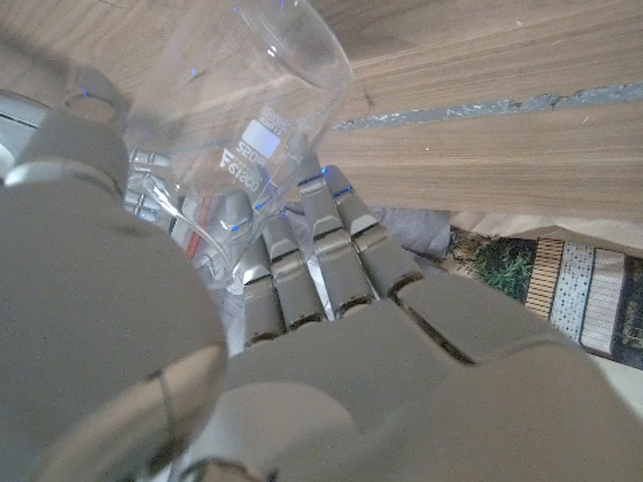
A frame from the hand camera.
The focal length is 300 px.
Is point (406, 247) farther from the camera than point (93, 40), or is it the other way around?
Point (406, 247)

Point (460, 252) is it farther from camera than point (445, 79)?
Yes

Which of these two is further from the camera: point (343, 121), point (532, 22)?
Point (343, 121)

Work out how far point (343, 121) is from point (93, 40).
About 25.1 centimetres

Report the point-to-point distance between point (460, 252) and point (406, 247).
About 8.7 centimetres

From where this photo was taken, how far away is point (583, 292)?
About 40.1 centimetres

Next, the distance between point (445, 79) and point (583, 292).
About 33.3 centimetres

